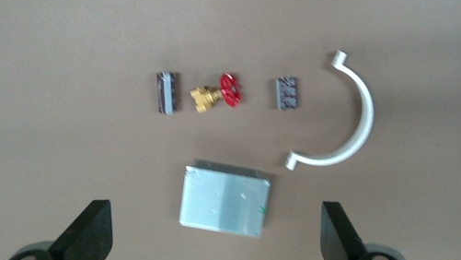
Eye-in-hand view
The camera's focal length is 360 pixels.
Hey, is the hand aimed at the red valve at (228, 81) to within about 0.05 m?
Yes.

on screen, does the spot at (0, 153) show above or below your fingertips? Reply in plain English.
In the photo, the spot at (0, 153) is above the fingertips.

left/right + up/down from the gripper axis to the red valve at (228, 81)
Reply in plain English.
To center the red valve at (228, 81) on the tool axis, the gripper moves 0.005 m left and 0.036 m up.

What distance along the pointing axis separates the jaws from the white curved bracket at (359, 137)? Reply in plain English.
The fingertips would draw even with the white curved bracket at (359, 137) after a forward move of 0.381 m.

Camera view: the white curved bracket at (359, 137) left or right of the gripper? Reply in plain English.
Aligning the TCP with the white curved bracket at (359, 137) requires a shift to the right.

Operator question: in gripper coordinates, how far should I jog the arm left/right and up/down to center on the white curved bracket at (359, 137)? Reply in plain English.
The sideways and vertical offset from the gripper's axis to the white curved bracket at (359, 137) is 0.195 m right and 0.051 m down.

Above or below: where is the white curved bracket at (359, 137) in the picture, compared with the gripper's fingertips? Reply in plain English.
In the picture, the white curved bracket at (359, 137) is above the gripper's fingertips.

